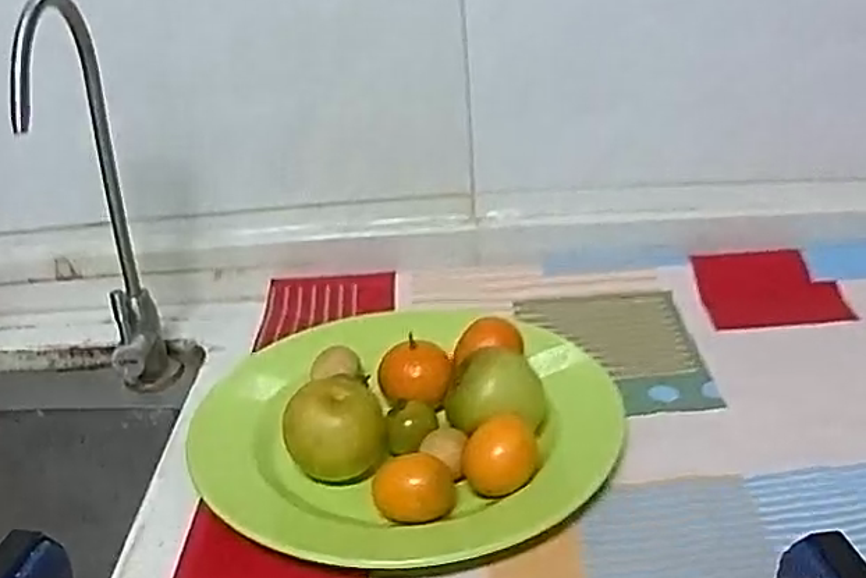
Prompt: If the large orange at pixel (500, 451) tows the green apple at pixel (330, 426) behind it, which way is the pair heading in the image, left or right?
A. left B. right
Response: B. right

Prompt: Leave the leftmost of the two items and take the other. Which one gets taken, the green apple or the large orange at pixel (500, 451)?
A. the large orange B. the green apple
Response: A. the large orange

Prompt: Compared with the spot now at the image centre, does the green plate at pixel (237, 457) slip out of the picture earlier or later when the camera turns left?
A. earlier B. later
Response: B. later

